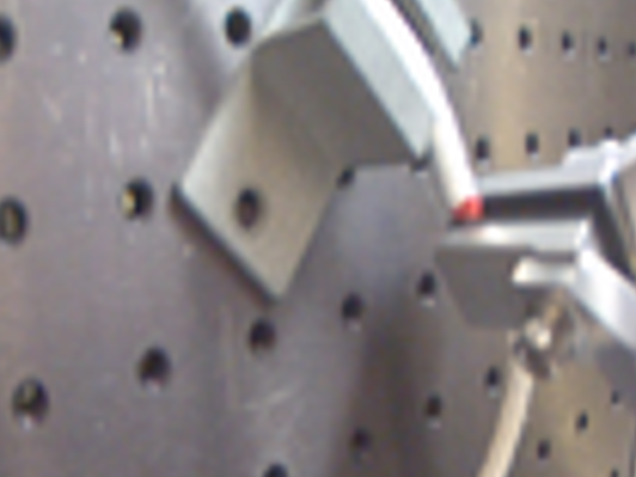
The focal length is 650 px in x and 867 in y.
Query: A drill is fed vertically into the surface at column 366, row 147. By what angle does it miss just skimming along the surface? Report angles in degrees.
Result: 1 deg
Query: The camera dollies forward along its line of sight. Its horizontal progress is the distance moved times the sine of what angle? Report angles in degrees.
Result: 35 deg
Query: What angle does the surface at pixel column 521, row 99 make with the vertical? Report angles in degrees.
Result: 90 deg
